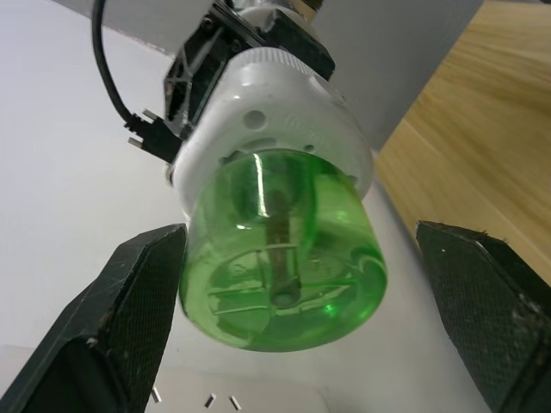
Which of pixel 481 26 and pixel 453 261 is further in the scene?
pixel 481 26

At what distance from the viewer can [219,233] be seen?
0.275 ft

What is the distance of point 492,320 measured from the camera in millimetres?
68

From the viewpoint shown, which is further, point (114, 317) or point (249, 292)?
point (249, 292)

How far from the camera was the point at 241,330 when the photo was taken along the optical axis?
3.85 inches

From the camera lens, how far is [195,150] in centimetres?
10.3

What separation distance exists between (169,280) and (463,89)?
0.440m

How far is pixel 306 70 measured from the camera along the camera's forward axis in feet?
0.345

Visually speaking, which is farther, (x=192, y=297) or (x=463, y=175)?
(x=463, y=175)

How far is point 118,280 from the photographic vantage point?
0.215ft

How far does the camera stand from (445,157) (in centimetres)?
40.9

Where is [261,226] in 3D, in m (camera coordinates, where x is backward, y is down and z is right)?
(-0.080, 0.005, -0.003)

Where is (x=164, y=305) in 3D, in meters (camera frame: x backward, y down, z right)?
(-0.079, 0.023, -0.026)

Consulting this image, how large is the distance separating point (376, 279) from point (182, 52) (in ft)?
0.383

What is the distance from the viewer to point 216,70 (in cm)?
13.1

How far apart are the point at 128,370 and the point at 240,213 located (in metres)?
0.040

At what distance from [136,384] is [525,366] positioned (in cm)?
7.3

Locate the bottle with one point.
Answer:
(284,262)
